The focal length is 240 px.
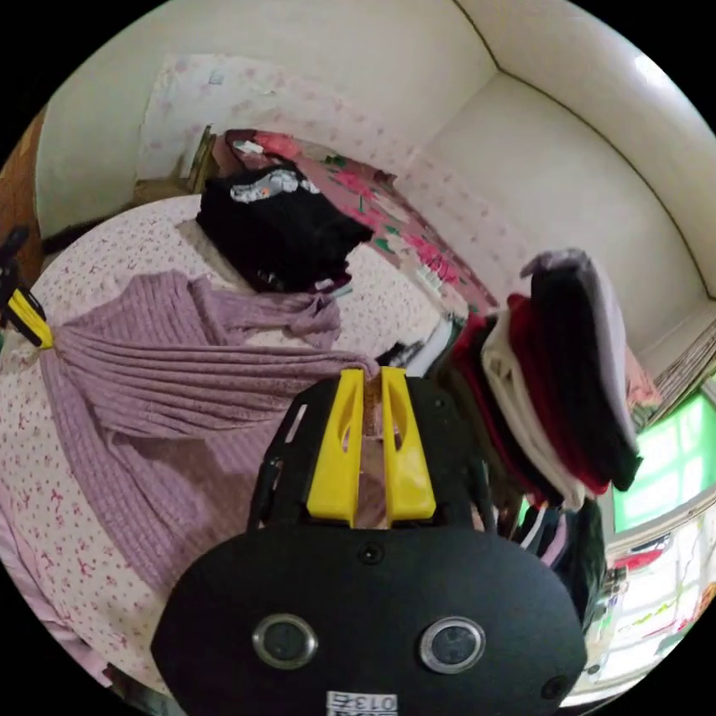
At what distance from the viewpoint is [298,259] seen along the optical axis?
1.697 feet

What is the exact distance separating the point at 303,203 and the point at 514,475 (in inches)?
33.65

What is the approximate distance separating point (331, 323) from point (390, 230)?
138.4 centimetres

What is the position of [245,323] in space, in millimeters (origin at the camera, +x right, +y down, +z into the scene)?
(-248, -78, 486)

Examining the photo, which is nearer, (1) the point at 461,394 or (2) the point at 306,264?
(1) the point at 461,394

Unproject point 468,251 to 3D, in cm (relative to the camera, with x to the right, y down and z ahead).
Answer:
(125.2, -123.7, 237.5)

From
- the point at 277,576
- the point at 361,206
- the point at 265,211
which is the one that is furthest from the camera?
the point at 361,206

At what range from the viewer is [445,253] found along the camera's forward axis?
2147mm

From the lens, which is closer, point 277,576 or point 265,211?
point 277,576

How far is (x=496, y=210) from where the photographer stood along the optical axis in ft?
6.629

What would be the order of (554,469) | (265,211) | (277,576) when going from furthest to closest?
1. (265,211)
2. (554,469)
3. (277,576)

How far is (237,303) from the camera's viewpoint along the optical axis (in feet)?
1.626

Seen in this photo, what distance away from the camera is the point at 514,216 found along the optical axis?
6.339 feet

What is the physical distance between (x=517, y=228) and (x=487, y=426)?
103.50 inches

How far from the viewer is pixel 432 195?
92.63 inches

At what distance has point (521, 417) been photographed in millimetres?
379

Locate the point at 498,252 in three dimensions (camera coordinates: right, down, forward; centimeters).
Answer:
(153.0, -119.2, 218.8)

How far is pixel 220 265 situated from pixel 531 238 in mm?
2800

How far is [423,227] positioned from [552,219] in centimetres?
143.1

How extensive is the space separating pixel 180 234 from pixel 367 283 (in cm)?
65.1

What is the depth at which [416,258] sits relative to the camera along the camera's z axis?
62.44 inches

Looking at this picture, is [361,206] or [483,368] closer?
[483,368]

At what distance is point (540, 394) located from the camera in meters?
0.342
